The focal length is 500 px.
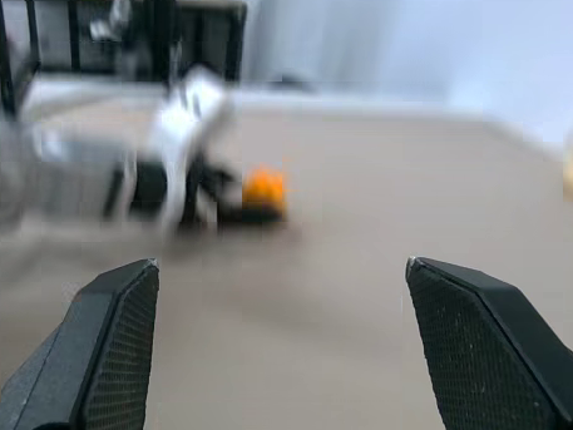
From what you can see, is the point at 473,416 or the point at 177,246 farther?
the point at 177,246

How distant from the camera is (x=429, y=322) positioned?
98 mm

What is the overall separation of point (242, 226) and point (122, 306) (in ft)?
1.178

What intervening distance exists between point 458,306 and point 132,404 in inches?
2.19

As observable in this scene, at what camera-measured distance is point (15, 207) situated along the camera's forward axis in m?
0.295

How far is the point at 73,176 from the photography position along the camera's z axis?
0.306 m

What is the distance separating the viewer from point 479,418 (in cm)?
7.7

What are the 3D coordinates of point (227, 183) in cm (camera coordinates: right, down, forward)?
(-4.8, -2.5, 40.1)

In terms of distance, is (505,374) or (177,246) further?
(177,246)

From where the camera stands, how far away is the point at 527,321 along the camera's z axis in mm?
75

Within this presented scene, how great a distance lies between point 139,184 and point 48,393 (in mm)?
288

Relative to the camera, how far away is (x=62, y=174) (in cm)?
30.2

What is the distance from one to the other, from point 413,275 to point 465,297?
25mm

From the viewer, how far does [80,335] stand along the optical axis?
0.223ft

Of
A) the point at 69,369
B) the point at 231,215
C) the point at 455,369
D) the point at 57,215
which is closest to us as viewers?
the point at 69,369

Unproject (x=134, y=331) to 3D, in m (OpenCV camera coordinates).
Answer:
(-0.025, 0.020, 0.080)

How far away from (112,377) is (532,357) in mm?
57

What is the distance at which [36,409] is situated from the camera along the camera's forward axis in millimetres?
58

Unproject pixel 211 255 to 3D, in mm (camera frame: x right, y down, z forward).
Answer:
(-60, 32, 390)

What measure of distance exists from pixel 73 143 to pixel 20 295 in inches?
4.24

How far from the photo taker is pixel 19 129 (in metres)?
0.290

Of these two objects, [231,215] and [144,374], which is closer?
[144,374]

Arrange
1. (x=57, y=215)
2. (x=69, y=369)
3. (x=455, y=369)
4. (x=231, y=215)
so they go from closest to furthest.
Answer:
(x=69, y=369), (x=455, y=369), (x=57, y=215), (x=231, y=215)
